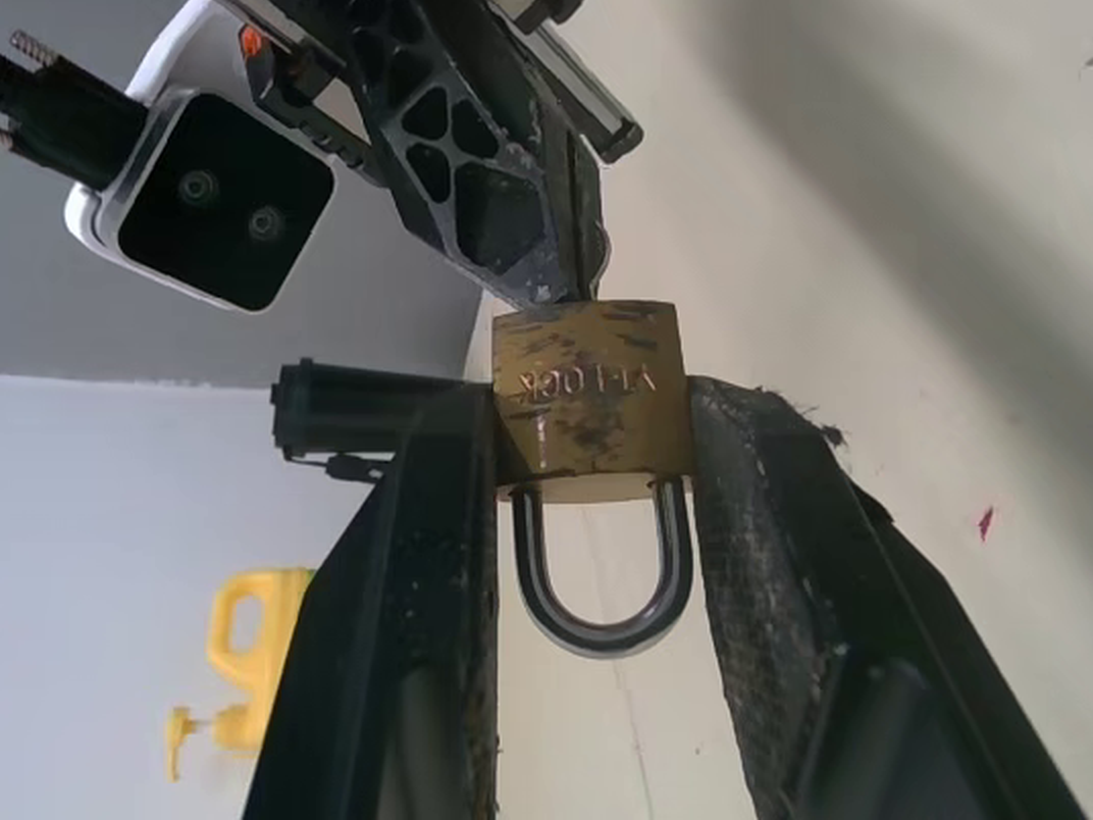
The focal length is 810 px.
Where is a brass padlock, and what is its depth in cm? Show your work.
Position in the image: (592, 390)
Opposite edges: (588, 302), (604, 654)
Size in the image = sqrt((604 - 588)^2 + (654 - 302)^2) = 352 px
True size ≈ 4.3 cm
Distance = focal length * true size / size in the image = 810 * 4.3 / 352 = 9.9 cm
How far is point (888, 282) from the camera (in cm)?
20.6
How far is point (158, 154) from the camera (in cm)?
16.1
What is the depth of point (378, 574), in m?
0.066
